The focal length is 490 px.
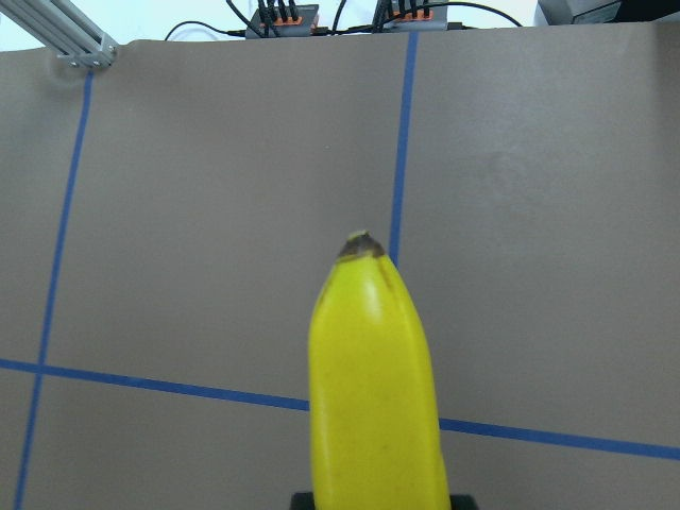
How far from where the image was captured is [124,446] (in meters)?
0.537

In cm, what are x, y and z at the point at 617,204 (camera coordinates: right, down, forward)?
(25.3, -4.5, 44.7)

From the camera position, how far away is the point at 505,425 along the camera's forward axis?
0.439m

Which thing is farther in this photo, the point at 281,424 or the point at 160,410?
the point at 160,410

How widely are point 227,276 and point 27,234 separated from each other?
29.5 centimetres

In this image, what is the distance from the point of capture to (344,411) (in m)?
0.133

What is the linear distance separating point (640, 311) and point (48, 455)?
63.9 cm

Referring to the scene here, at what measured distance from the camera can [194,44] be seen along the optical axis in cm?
60.9

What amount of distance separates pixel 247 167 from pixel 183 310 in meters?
0.176

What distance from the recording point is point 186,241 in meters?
0.562

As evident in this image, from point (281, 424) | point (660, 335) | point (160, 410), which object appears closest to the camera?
point (660, 335)

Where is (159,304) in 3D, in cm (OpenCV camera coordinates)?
(-20.5, 5.8, 55.7)

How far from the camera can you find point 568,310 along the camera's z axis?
0.442 meters

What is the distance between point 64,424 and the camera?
56.3cm

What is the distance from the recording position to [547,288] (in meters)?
0.450

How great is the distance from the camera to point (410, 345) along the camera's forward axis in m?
0.136

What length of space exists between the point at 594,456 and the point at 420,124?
348 mm

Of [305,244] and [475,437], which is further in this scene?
[305,244]

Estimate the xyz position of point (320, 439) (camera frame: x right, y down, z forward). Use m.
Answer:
(-0.006, 0.052, 0.137)

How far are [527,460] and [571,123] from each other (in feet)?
1.032

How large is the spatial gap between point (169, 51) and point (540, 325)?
0.536 m

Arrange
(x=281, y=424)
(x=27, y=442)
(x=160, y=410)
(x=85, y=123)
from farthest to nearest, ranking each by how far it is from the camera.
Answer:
(x=85, y=123)
(x=27, y=442)
(x=160, y=410)
(x=281, y=424)

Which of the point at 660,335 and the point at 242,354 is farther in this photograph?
the point at 242,354
